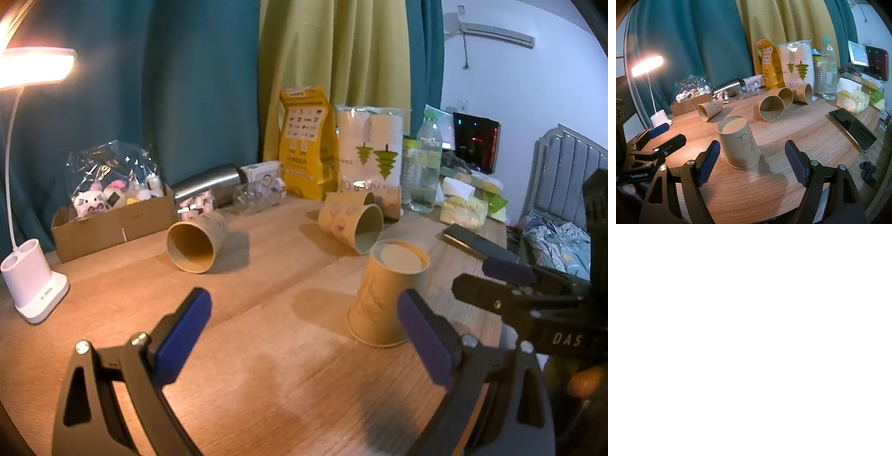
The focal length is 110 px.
farther from camera: the tan paper cup at (739,143) or pixel (803,57)? Reply in plain English.
Answer:
Pixel (803,57) is deeper.
i need the depth for the wooden table at (788,136)
Reply in plain English.
Answer:
Looks like 234 millimetres.
camera to pixel (699,117) distance pls
Reply in plain English.
Answer:
The depth is 418 millimetres.
Which one is deeper in the image, pixel (689,49) or pixel (710,121)? Reply in plain English.
Answer:
That's pixel (689,49).
Please tell me the depth of pixel (758,165) as seen from the camera. Reply in plain English.
Answer:
Depth: 182 millimetres.
How far does the camera sit from pixel (710,64)? Reply in plain English.
Answer:
Estimated at 493 millimetres.
How far is the wooden table at (788,136) located from pixel (710,64)? Reply in plain English.
Answer:
Looks like 510 millimetres.
